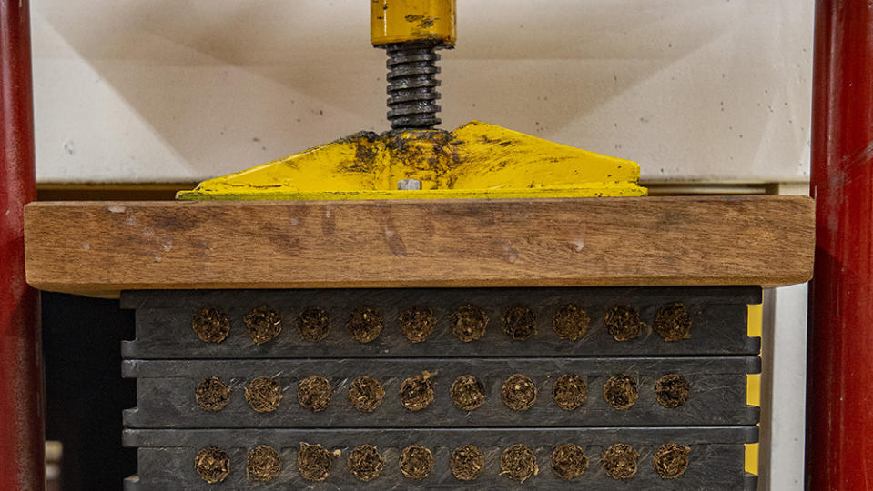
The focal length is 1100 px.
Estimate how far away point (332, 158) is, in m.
0.563
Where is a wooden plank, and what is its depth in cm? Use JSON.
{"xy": [423, 245], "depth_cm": 49.3}
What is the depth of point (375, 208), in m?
0.493
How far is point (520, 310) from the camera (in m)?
0.518
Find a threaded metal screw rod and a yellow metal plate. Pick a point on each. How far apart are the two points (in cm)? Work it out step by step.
Threaded metal screw rod: pixel (412, 85), depth ≈ 59.6 cm
Yellow metal plate: pixel (435, 168), depth ≈ 57.0 cm
Offset across the image ≈ 4.8 cm
Depth offset = 59.6 − 57.0 = 2.6 cm
Straight-line distance = √(offset across the image² + depth offset²) = √(4.8² + 2.6²) = 5.5 cm
